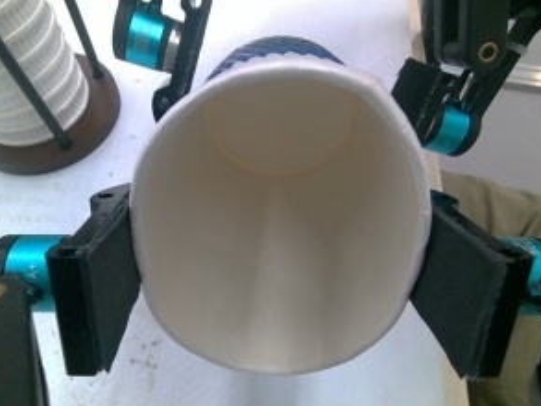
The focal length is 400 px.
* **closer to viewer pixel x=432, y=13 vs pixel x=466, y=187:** pixel x=432, y=13
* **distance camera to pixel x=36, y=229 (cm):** 23.3
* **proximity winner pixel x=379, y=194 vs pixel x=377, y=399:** pixel x=379, y=194
